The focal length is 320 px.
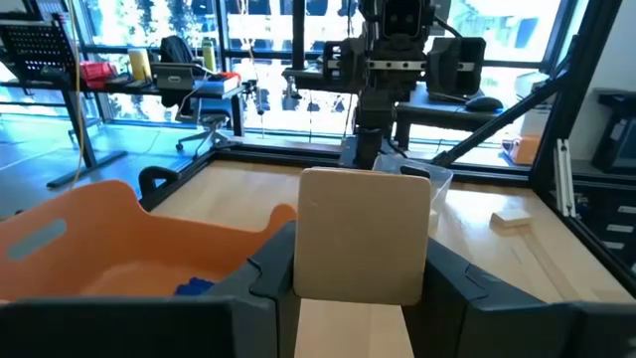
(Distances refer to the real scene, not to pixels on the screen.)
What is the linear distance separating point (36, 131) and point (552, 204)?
4.569 meters

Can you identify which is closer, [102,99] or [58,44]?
[58,44]

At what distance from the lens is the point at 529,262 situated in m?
0.466

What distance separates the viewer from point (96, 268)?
382mm

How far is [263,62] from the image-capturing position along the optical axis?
3222mm

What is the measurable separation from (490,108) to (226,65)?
292.0 centimetres

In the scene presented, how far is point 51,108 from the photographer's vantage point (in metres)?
3.392

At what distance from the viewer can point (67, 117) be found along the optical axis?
3413 mm

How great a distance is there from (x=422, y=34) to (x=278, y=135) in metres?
2.997

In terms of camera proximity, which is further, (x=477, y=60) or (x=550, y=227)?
(x=550, y=227)

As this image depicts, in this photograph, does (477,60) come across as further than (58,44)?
No

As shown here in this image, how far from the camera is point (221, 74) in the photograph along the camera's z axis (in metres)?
2.107

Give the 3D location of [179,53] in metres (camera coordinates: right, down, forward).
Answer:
(-1.175, -1.069, 2.649)

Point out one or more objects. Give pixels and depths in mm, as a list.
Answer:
- tan block (363, 236): 78 mm

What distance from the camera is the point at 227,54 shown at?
10.714ft

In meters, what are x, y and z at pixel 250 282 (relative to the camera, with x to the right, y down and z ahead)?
(-0.014, 0.020, 0.065)

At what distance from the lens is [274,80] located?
3.261m

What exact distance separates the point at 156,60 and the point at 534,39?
11.062 ft
